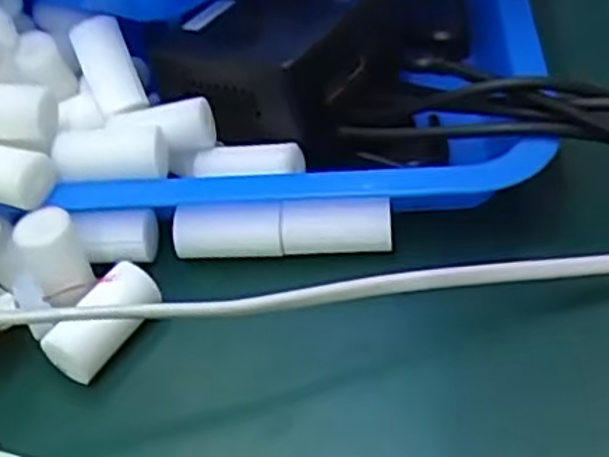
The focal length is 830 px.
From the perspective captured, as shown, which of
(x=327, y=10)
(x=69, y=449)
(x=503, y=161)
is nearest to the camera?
(x=69, y=449)

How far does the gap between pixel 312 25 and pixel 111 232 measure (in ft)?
0.359

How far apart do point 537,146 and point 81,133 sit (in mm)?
166

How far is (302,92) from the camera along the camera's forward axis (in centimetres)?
30.3

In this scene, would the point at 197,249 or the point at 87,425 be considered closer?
the point at 87,425

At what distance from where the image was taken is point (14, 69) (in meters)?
0.310

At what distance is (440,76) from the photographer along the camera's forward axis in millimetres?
317

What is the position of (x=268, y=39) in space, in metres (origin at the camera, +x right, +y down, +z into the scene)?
(-0.014, -0.072, 0.316)

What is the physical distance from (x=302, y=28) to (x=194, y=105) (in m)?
0.051

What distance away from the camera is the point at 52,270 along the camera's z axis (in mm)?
278

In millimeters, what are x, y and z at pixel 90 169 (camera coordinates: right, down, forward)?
(-79, -22, 302)

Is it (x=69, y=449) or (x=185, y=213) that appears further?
(x=185, y=213)

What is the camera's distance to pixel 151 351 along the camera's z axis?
277mm

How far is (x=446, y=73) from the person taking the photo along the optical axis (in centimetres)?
31.4

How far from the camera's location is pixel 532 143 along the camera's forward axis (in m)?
0.292

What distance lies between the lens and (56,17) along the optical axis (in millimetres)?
384

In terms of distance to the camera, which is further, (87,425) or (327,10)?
(327,10)

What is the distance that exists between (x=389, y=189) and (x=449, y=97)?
0.052m

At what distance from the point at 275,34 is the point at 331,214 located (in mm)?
76

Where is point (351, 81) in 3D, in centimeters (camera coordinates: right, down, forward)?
(1.8, -5.7, 32.2)

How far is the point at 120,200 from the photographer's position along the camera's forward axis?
0.300m

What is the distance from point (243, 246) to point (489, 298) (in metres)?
0.090

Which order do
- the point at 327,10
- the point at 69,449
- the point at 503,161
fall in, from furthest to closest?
the point at 327,10 → the point at 503,161 → the point at 69,449
